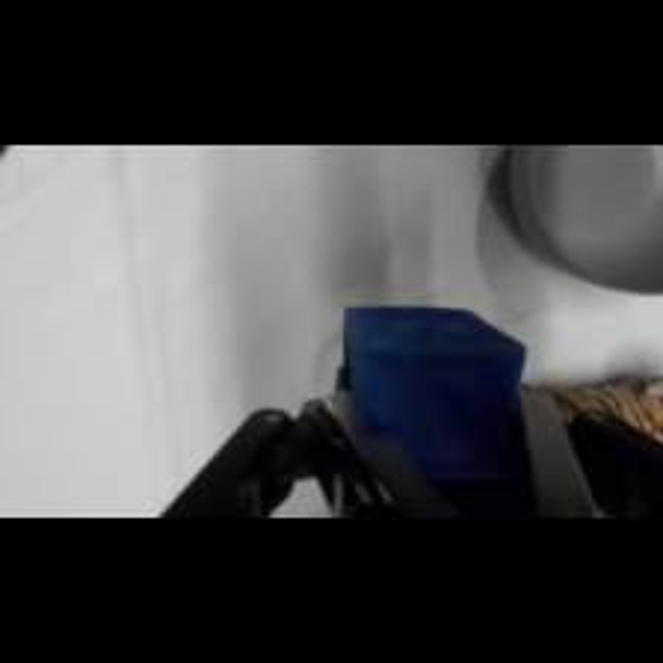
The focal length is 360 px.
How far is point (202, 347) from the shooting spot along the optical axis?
0.288 m

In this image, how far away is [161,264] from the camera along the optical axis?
10.99 inches

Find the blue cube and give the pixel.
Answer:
(430, 389)

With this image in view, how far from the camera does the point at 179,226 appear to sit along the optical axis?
276 mm

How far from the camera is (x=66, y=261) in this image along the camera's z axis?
10.92 inches

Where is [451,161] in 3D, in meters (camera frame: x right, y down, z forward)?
(0.091, -0.134, 0.274)

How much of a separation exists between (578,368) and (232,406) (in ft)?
0.945

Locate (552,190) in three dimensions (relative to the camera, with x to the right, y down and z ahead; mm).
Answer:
(168, -112, 275)

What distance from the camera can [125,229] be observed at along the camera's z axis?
0.275 m

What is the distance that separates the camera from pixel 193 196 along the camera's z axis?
273 millimetres

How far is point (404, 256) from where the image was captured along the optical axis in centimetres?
28.2

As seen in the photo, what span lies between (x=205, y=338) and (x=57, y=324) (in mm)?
116

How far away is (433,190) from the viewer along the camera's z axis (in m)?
0.276

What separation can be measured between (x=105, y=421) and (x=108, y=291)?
0.107m

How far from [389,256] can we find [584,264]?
144 millimetres
